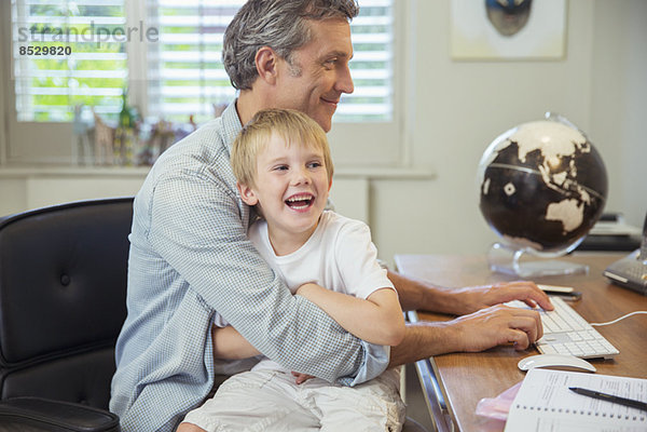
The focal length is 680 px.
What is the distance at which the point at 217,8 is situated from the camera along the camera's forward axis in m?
3.46

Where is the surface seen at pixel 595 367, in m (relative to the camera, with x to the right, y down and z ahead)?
(0.48, 0.27, 1.19)

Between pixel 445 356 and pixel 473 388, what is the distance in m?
0.17

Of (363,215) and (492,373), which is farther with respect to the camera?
(363,215)

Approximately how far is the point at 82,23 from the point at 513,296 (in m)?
2.83

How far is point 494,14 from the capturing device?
3309 mm

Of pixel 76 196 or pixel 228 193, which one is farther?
pixel 76 196

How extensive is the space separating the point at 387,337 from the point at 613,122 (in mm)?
2836

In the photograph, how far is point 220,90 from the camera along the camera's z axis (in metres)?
3.52

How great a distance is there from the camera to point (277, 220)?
4.19 ft

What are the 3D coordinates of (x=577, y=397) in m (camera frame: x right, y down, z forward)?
(0.36, 0.26, 0.96)

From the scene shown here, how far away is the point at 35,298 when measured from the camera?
53.9 inches

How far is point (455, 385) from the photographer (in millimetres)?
1122

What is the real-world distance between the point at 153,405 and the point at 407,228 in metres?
2.37

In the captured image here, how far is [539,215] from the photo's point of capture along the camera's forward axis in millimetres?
1852

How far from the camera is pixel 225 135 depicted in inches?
55.8

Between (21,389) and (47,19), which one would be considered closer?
(21,389)

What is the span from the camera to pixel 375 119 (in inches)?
138

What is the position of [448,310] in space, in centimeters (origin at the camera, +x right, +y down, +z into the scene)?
(29, 22, 158)

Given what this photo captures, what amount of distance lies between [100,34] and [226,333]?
2.71 meters

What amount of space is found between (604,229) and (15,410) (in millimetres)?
2395
